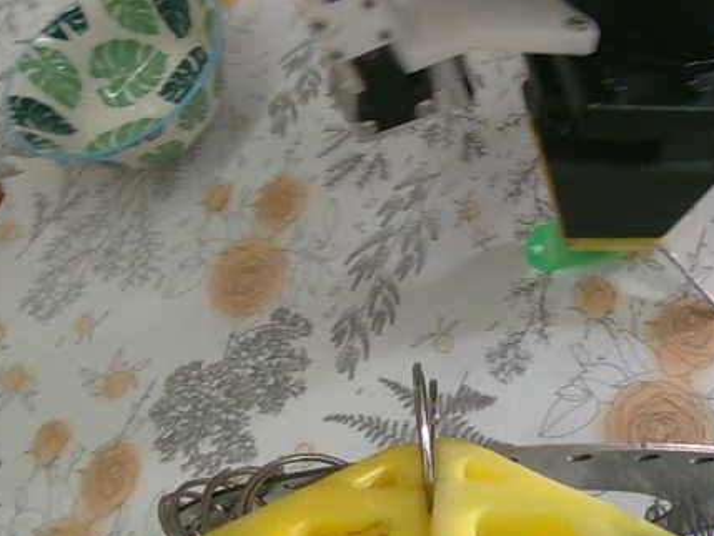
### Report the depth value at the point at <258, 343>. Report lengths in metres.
0.304 m

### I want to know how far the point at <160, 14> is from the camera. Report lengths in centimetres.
37.2 cm

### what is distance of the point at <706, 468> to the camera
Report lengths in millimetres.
140 mm

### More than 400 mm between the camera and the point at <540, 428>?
No

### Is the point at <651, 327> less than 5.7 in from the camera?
No

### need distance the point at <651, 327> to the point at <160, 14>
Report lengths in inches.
12.1 in

